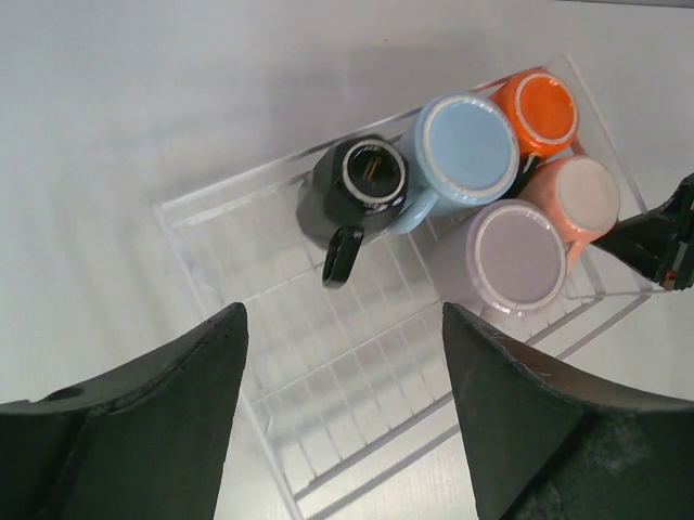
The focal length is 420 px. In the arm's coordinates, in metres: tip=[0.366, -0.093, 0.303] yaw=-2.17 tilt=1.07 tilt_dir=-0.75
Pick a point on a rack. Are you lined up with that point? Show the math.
Rack: at (345, 398)
Spot straight below the gripper: (274, 328)
Error right in the picture ≈ 0.074 m
Error up in the picture ≈ -0.071 m
Picture right, in the arm's axes = (cos(yaw), sin(yaw)) = (cos(-2.17), sin(-2.17)) = (-0.564, -0.826)
Picture up, in the arm's axes = (-sin(yaw), cos(yaw)) = (0.826, -0.564)
Move = error right × picture right + error up × picture up = 0.074 × (-0.564, -0.826) + (-0.071) × (0.826, -0.564) = (-0.100, -0.021) m
Goal = tip + move = (0.366, -0.093) + (-0.100, -0.021) = (0.266, -0.114) m
Length of the move = √((-0.100)² + (-0.021)²) = 0.102 m
Lined up (within 0.02 m)? 0.102 ≥ 0.02, so no
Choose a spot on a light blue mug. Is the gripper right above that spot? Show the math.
Light blue mug: at (459, 146)
Spot straight below the gripper: (274, 328)
Error right in the picture ≈ 0.142 m
Error up in the picture ≈ 0.152 m
Picture right, in the arm's axes = (cos(yaw), sin(yaw)) = (cos(-2.17), sin(-2.17)) = (-0.564, -0.826)
Picture up, in the arm's axes = (-sin(yaw), cos(yaw)) = (0.826, -0.564)
Move = error right × picture right + error up × picture up = 0.142 × (-0.564, -0.826) + 0.152 × (0.826, -0.564) = (0.045, -0.203) m
Goal = tip + move = (0.366, -0.093) + (0.045, -0.203) = (0.411, -0.296) m
Length of the move = √(0.045² + (-0.203)²) = 0.208 m
Lined up (within 0.02 m)? 0.208 ≥ 0.02, so no
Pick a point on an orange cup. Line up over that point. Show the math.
Orange cup: at (575, 189)
Spot straight below the gripper: (274, 328)
Error right in the picture ≈ 0.259 m
Error up in the picture ≈ 0.122 m
Picture right, in the arm's axes = (cos(yaw), sin(yaw)) = (cos(-2.17), sin(-2.17)) = (-0.564, -0.826)
Picture up, in the arm's axes = (-sin(yaw), cos(yaw)) = (0.826, -0.564)
Move = error right × picture right + error up × picture up = 0.259 × (-0.564, -0.826) + 0.122 × (0.826, -0.564) = (-0.045, -0.283) m
Goal = tip + move = (0.366, -0.093) + (-0.045, -0.283) = (0.321, -0.376) m
Length of the move = √((-0.045)² + (-0.283)²) = 0.287 m
Lined up before moving (within 0.02 m)? 0.287 ≥ 0.02, so no
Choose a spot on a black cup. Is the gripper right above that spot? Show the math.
Black cup: at (352, 192)
Spot straight below the gripper: (274, 328)
Error right in the picture ≈ 0.040 m
Error up in the picture ≈ 0.094 m
Picture right, in the arm's axes = (cos(yaw), sin(yaw)) = (cos(-2.17), sin(-2.17)) = (-0.564, -0.826)
Picture up, in the arm's axes = (-sin(yaw), cos(yaw)) = (0.826, -0.564)
Move = error right × picture right + error up × picture up = 0.040 × (-0.564, -0.826) + 0.094 × (0.826, -0.564) = (0.055, -0.086) m
Goal = tip + move = (0.366, -0.093) + (0.055, -0.086) = (0.421, -0.179) m
Length of the move = √(0.055² + (-0.086)²) = 0.102 m
Lined up (within 0.02 m)? 0.102 ≥ 0.02, so no
